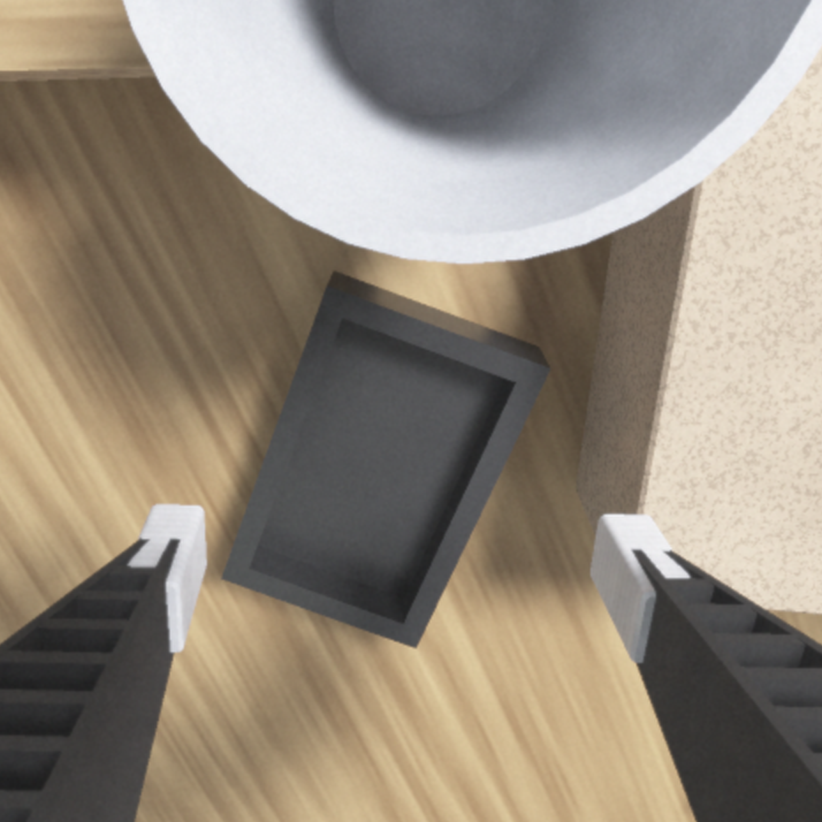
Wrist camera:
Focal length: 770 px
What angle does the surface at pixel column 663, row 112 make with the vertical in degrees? 7
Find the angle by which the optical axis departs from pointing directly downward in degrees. 22
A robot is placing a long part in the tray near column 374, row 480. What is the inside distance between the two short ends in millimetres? 67
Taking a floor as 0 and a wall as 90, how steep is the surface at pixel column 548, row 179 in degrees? 83
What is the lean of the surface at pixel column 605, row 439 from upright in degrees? 0
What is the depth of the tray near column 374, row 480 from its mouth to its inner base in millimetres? 10
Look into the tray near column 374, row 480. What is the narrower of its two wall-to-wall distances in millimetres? 40
